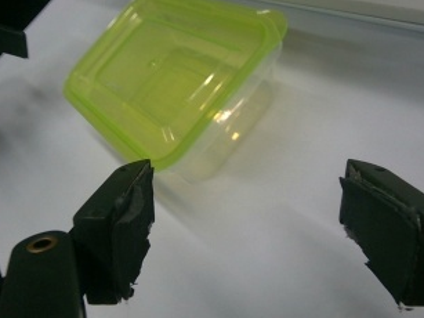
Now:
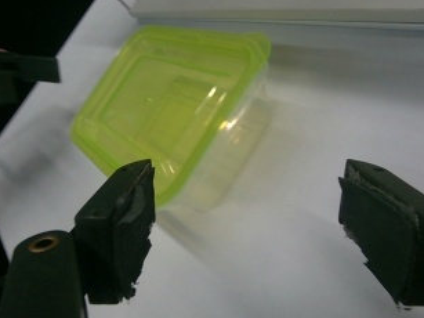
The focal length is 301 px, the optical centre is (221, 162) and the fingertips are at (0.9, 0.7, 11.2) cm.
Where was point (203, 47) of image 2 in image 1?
[217, 18]
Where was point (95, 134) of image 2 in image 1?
[89, 93]
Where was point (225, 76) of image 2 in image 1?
[236, 52]
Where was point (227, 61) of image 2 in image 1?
[241, 35]
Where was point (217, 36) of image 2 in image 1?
[234, 8]
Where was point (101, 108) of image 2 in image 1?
[98, 67]
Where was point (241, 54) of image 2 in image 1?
[255, 31]
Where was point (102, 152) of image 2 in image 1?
[96, 111]
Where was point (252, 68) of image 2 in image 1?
[265, 47]
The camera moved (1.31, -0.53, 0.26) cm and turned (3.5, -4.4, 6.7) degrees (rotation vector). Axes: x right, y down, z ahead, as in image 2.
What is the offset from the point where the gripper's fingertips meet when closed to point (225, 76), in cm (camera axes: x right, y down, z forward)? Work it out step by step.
Match in image 1: (236, 52)
Lens distortion: small
With the camera's turn undone = (236, 52) rotated by (-3.5, 4.4, -6.7) degrees = (247, 70)
Shift in x = 247 − 225 = 22 px
Pixels from centre = 247 − 221 = 26 px
Depth = (focal length × move right − pixels from centre × move ahead) / shift = (301 × 1.31 − 26 × 0.26) / 22 = (394.31 − 6.76) / 22 = 387.55 / 22 = 17.6 cm
Right of the camera = (x − centre x) × depth / focal length = (225 − 221) × 17.6 / 301 = 0.2 cm
Down from the camera = (y − centre y) × depth / focal length = (76 − 162) × 17.6 / 301 = -5.0 cm
From the fingertips = (right, down, depth) − fingertips = (0.2, -5.0, 17.6) − (0.9, 0.7, 11.2) = (-0.7, -5.7, 6.4) cm
Between the fingers? no
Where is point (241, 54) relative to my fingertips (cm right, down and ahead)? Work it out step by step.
Match in image 1: (255, 31)
Lens distortion: small
With the camera's turn undone = (255, 31) rotated by (-3.5, 4.4, -6.7) degrees = (263, 47)
Shift in x = 263 − 241 = 22 px
Pixels from centre = 263 − 221 = 42 px
Depth = (focal length × move right − pixels from centre × move ahead) / shift = (301 × 1.31 − 42 × 0.26) / 22 = (394.31 − 10.92) / 22 = 383.39 / 22 = 17.4 cm
Right of the camera = (x − centre x) × depth / focal length = (241 − 221) × 17.4 / 301 = 1.2 cm
Down from the camera = (y − centre y) × depth / focal length = (54 − 162) × 17.4 / 301 = -6.2 cm
From the fingertips = (right, down, depth) − fingertips = (1.2, -6.2, 17.4) − (0.9, 0.7, 11.2) = (0.3, -6.9, 6.2) cm
Between the fingers? no
